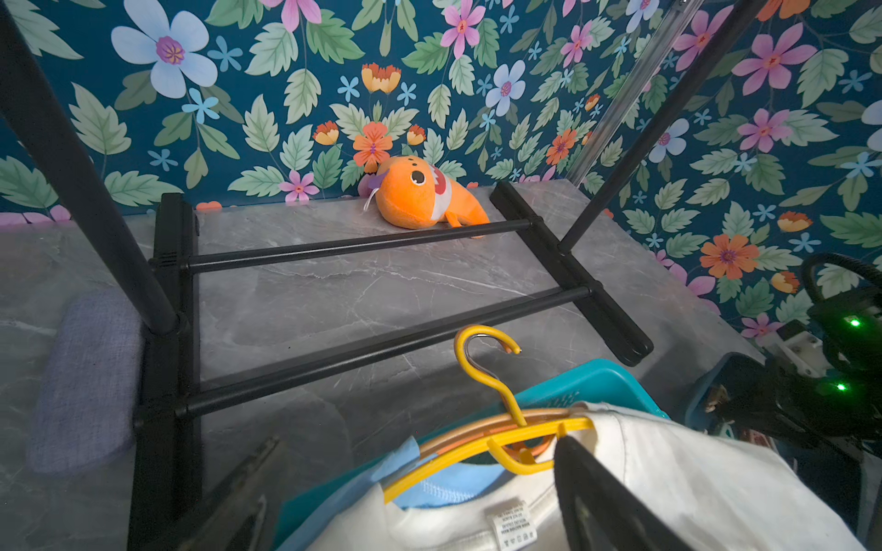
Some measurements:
(1) What is the Euclidean distance from the gripper fingertips to the t-shirt at pixel x=724, y=492 (centimeters)? Return JSON.
Solution: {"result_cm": 26.0}
